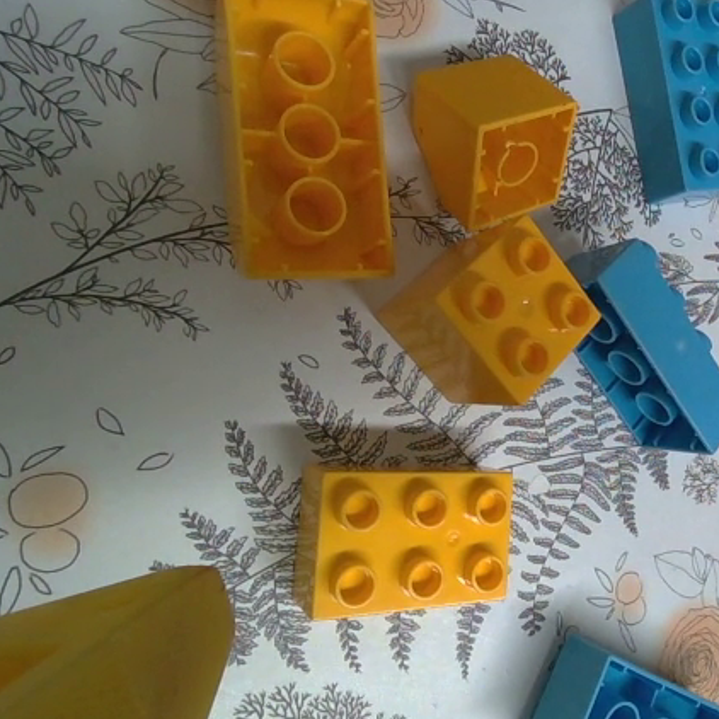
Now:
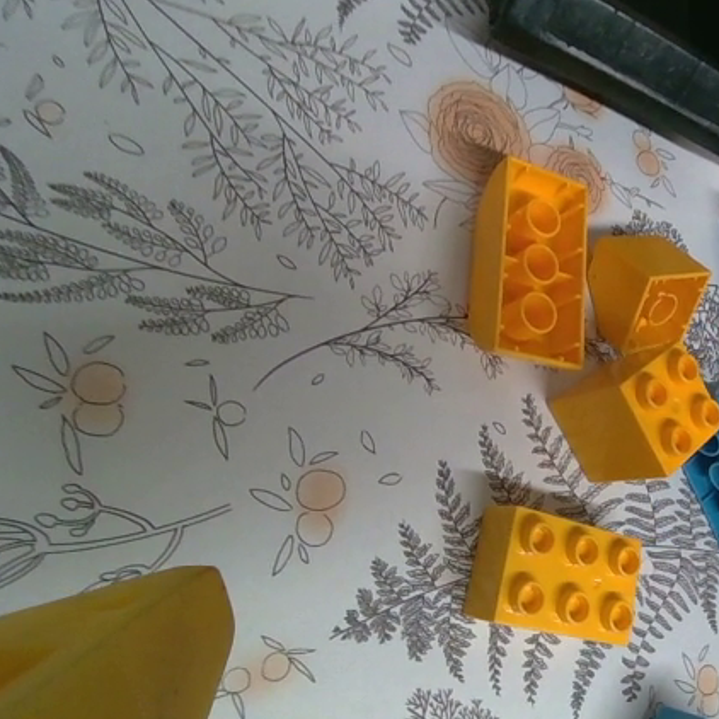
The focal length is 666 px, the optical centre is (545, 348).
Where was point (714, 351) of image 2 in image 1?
[613, 199]
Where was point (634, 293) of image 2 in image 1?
[466, 151]
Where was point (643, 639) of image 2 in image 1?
[542, 566]
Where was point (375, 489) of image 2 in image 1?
[135, 480]
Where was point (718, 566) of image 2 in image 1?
[634, 462]
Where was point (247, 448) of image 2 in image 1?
out of view
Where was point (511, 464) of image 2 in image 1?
[334, 403]
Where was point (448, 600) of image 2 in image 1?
[271, 586]
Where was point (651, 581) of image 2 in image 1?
[548, 499]
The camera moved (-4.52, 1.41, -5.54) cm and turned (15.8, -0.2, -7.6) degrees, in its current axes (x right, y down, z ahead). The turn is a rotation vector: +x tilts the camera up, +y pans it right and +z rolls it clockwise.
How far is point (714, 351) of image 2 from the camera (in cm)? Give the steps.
In image 1: (613, 199)
Lens distortion: small
With the camera's turn undone = (613, 199) rotated by (-15.8, 0.2, 7.6) degrees = (621, 395)
Parallax in x = 621 - 714 = -93 px
Pixels from centre = 621 - 545 = 76 px
Depth = (focal length * move right - pixels from centre * move ahead) / parallax = (666 * (-4.52) - 76 * (-5.54)) / (-93) = (-3010.32 - (-421.04)) / (-93) = -2589.28 / (-93) = 27.8 cm
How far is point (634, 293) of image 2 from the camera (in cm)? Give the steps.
In image 1: (466, 151)
Lens distortion: small
With the camera's turn undone = (466, 151) rotated by (-15.8, 0.2, 7.6) degrees = (485, 332)
Parallax in x = 485 - 634 = -149 px
Pixels from centre = 485 - 545 = -60 px
Depth = (focal length * move right - pixels from centre * move ahead) / parallax = (666 * (-4.52) - (-60) * (-5.54)) / (-149) = (-3010.32 - 332.4) / (-149) = -3342.72 / (-149) = 22.4 cm
